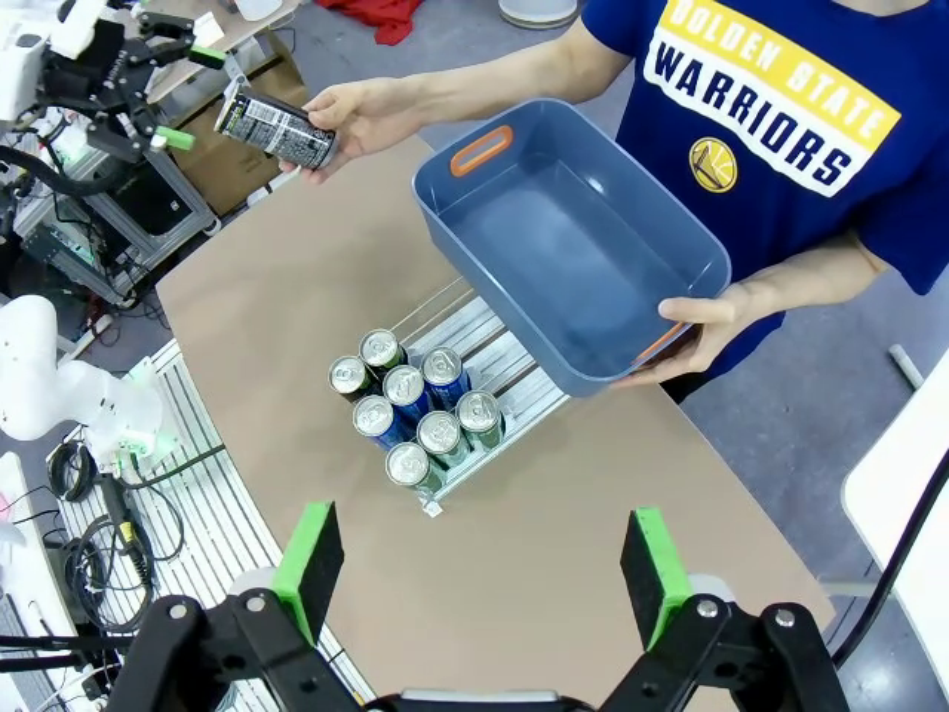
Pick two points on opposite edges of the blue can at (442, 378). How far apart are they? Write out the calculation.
Actual size ≈ 4.5 cm
Endpoints: (431, 387), (461, 366)
Size in the image = √((461 − 431)² + (387 − 366)²) = 37 px
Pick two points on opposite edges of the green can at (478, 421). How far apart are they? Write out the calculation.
Actual size ≈ 4.9 cm
Endpoints: (463, 429), (500, 410)
Size in the image = √((500 − 463)² + (429 − 410)²) = 42 px
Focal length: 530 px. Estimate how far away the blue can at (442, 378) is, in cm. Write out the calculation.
Depth = focal length × actual size / size in the image = 530 × 4.5 / 37 = 64.5 cm
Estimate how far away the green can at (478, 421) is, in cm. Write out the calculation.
Depth = focal length × actual size / size in the image = 530 × 4.9 / 42 = 61.8 cm
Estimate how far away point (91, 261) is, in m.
1.82
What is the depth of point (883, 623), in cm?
126.1
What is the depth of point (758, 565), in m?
0.66
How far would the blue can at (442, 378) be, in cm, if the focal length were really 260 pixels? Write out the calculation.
Depth = focal length × actual size / size in the image = 260 × 4.5 / 37 = 31.6 cm
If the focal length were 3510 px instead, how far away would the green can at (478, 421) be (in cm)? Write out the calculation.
Depth = focal length × actual size / size in the image = 3510 × 4.9 / 42 = 409.5 cm
